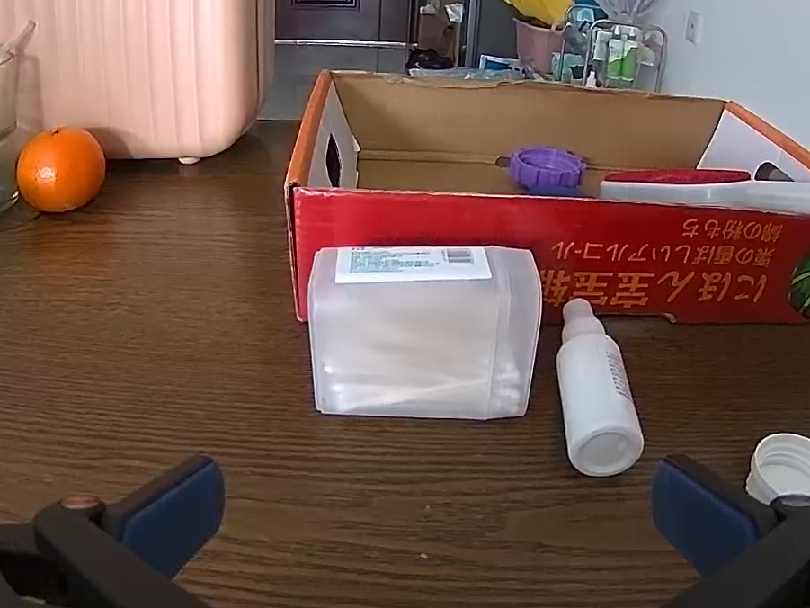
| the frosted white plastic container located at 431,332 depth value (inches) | 9 |
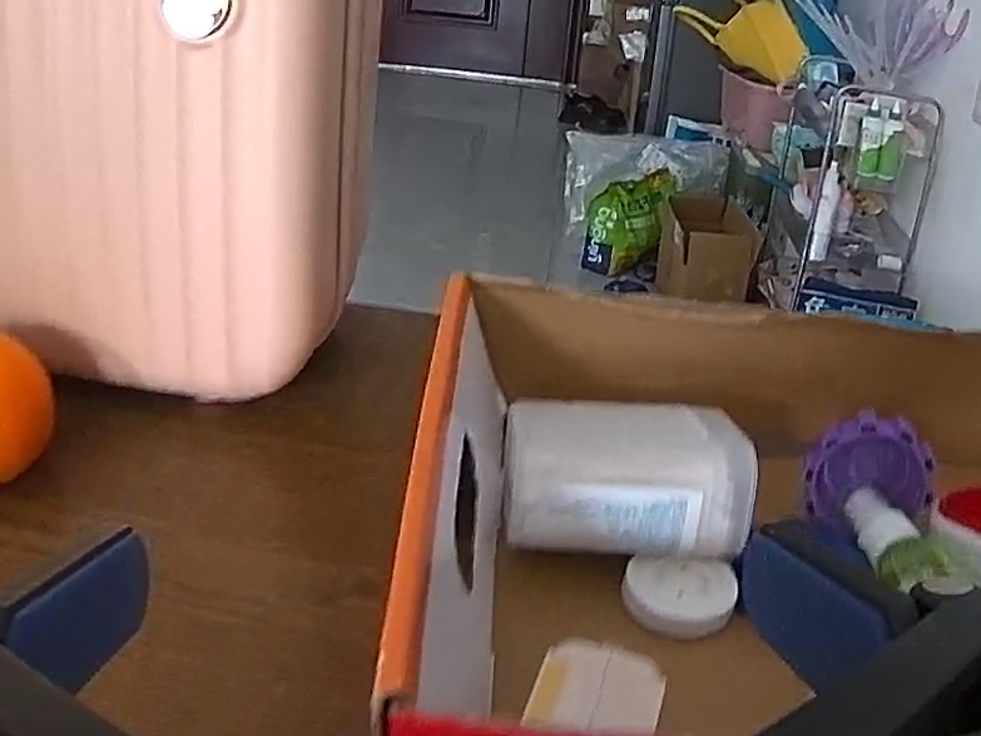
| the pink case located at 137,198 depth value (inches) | 14 |
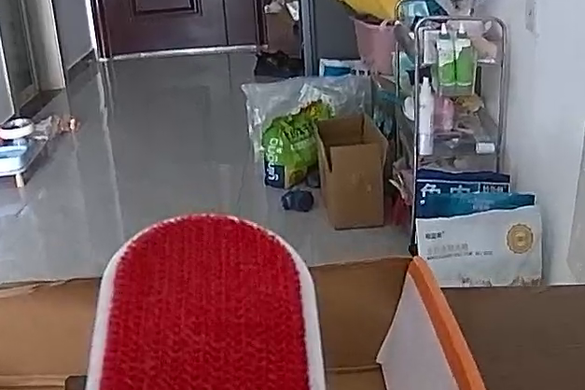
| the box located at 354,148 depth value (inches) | 78 |
